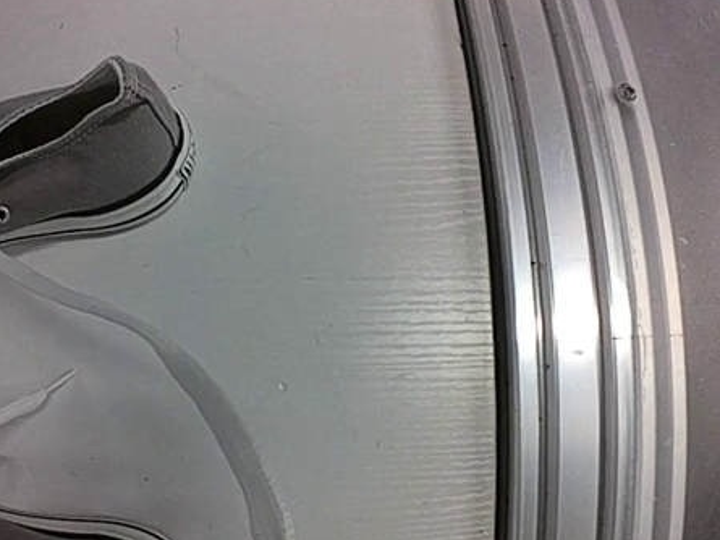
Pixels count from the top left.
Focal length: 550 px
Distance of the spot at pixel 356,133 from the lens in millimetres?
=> 257 mm.
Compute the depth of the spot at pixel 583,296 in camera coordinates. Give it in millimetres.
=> 235 mm.
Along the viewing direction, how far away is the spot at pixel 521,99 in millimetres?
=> 254 mm.
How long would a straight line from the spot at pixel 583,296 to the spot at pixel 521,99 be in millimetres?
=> 98 mm.
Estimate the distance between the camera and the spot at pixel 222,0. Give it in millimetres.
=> 270 mm.
